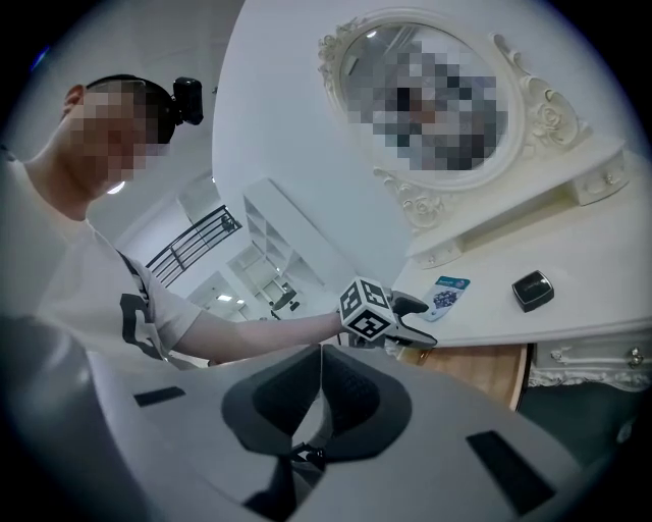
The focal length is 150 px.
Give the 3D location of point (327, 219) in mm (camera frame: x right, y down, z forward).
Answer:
(32, -325, 1015)

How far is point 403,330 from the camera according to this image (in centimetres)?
25.0

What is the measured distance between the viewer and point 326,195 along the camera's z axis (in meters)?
0.860

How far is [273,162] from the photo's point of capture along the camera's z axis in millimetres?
973

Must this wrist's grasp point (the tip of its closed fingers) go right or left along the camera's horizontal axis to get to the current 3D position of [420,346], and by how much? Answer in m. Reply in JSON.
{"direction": "right", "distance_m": 0.190}

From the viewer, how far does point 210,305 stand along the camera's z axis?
12.169 feet

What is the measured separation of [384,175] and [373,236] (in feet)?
1.158

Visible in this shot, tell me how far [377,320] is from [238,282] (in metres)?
3.062

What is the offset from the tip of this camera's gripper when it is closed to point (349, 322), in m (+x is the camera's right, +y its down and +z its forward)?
(0.052, 0.037, 0.137)

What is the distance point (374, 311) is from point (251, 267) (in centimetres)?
421.9

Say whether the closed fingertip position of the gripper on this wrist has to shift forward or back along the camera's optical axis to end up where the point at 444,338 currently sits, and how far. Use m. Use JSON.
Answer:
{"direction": "forward", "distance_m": 0.148}

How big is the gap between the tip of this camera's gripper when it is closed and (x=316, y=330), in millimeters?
221

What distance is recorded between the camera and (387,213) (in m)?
0.656

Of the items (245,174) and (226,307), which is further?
(226,307)

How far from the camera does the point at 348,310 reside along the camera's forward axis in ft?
0.819

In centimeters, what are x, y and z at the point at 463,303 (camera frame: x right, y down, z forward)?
(32.4, 8.2, 27.9)

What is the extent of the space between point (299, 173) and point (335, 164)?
32.7 cm

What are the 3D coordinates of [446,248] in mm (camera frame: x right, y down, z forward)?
(396, -63, 413)

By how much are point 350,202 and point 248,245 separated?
109.76 inches

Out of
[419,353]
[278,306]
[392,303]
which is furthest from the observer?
[278,306]

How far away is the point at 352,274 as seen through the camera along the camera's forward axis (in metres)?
1.168

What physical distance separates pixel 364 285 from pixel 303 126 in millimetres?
844

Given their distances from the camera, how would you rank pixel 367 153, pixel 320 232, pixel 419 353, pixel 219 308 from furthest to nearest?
pixel 219 308
pixel 320 232
pixel 367 153
pixel 419 353

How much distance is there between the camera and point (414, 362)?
38.4 centimetres

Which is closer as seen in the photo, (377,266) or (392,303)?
(392,303)

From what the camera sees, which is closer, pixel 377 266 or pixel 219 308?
pixel 377 266

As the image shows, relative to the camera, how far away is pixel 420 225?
541mm
